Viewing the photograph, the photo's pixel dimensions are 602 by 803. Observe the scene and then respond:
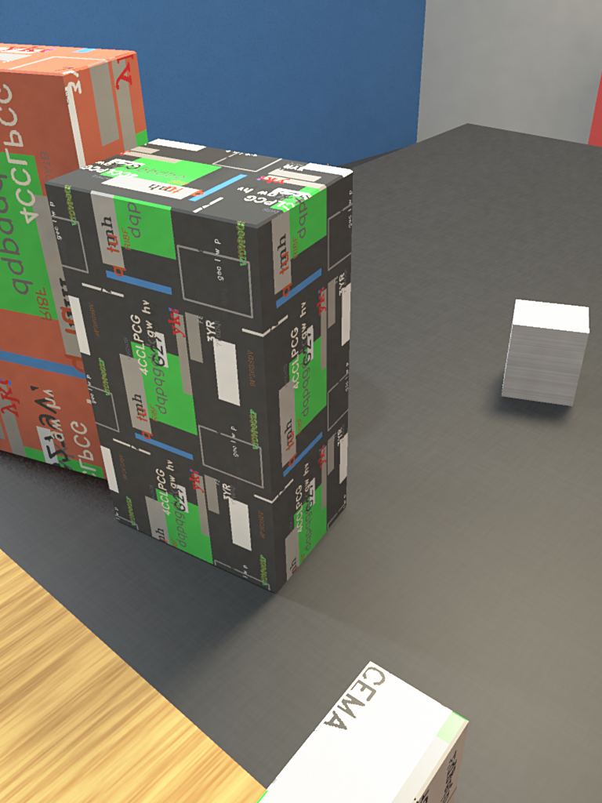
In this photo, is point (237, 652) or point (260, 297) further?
point (237, 652)

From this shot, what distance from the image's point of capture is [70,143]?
29.2 centimetres

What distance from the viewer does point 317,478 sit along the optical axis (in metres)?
0.333

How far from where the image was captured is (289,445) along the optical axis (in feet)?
0.983

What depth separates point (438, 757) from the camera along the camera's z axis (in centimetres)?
17.7

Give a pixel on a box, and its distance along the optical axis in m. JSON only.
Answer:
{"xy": [215, 345], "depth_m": 0.272}

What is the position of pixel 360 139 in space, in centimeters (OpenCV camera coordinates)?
(29.2, -129.0, 369.1)

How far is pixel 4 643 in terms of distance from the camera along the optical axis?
1.022ft

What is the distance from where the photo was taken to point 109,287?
0.286 metres

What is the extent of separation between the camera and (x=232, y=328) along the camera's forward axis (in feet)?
0.862

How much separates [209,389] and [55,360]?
11.5cm

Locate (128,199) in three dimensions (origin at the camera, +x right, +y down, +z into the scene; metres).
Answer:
(-0.059, -0.070, 0.259)

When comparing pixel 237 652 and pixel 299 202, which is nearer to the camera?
pixel 299 202

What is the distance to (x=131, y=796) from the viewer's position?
10.14 inches

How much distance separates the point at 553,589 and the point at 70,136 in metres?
0.276

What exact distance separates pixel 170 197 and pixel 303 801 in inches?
7.47

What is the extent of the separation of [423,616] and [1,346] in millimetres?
240

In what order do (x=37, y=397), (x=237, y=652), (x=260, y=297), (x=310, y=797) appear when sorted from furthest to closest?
(x=37, y=397) → (x=237, y=652) → (x=260, y=297) → (x=310, y=797)
